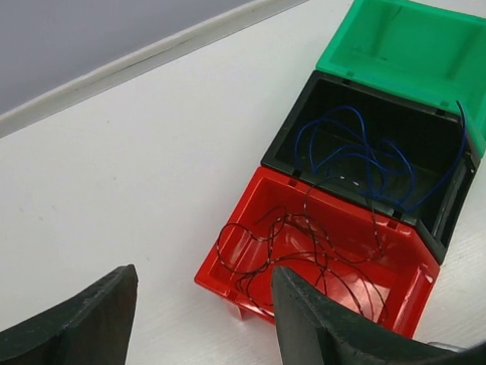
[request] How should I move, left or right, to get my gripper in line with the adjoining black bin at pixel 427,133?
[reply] Right
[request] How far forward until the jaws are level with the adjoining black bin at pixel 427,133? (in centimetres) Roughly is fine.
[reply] 23 centimetres
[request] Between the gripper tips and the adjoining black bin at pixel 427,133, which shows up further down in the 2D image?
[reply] The gripper tips
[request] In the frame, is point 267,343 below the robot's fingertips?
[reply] Yes
